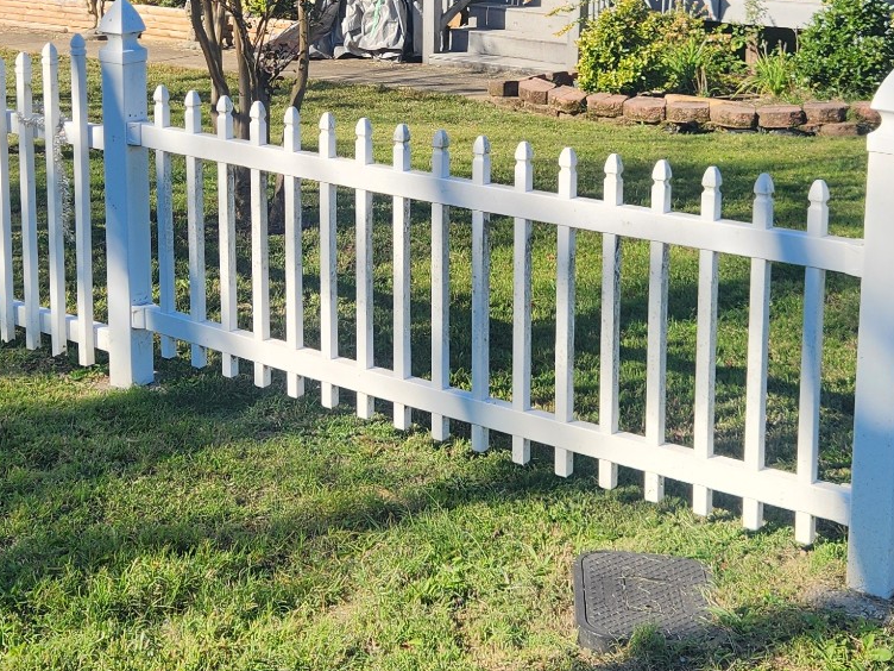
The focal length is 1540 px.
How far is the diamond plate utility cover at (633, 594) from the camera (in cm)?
392.6
